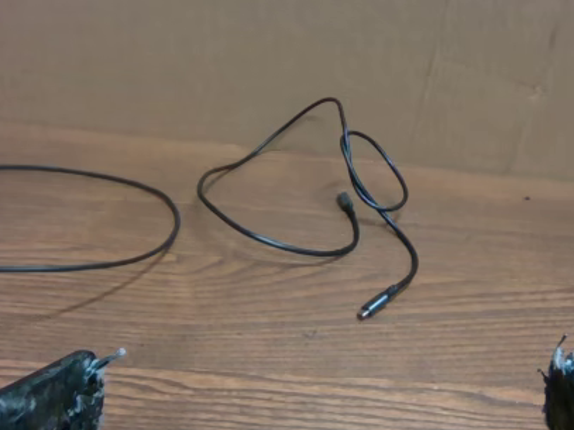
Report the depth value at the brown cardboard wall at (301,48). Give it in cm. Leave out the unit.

56.0

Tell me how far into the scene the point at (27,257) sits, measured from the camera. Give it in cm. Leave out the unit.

38.6

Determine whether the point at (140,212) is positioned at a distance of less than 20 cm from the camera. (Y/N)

N

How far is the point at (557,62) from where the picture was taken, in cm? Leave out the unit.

54.8

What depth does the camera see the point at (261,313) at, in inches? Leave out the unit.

13.7

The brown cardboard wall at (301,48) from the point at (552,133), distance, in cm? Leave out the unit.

35.7

